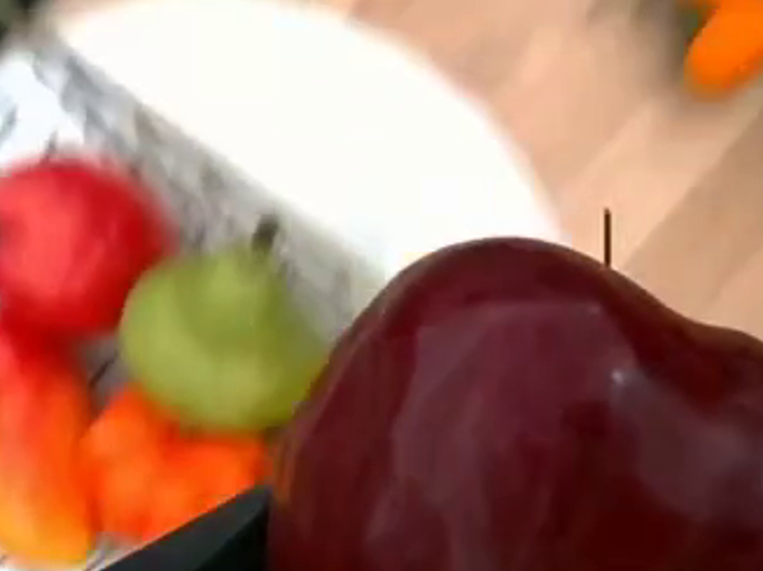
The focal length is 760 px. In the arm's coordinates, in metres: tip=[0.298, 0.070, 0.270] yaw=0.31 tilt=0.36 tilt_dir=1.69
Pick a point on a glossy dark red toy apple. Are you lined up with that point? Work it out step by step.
Glossy dark red toy apple: pixel (561, 520)
Where the gripper would land: (535, 511)
Offset right in the picture ≈ -0.004 m
Offset up in the picture ≈ 0.007 m
Picture right, in the arm's axes = (cos(yaw), sin(yaw)) = (cos(0.31), sin(0.31)) = (0.952, 0.305)
Picture up, in the arm's axes = (-sin(yaw), cos(yaw)) = (-0.305, 0.952)
Move = offset right × picture right + offset up × picture up = -0.004 × (0.952, 0.305) + 0.007 × (-0.305, 0.952) = (-0.006, 0.005) m
Target = tip + move = (0.298, 0.070) + (-0.006, 0.005) = (0.292, 0.075) m
Distance to move = √((-0.006)² + 0.005²) = 0.008 m
Lined up (within 0.02 m)? 0.008 < 0.02, so yes
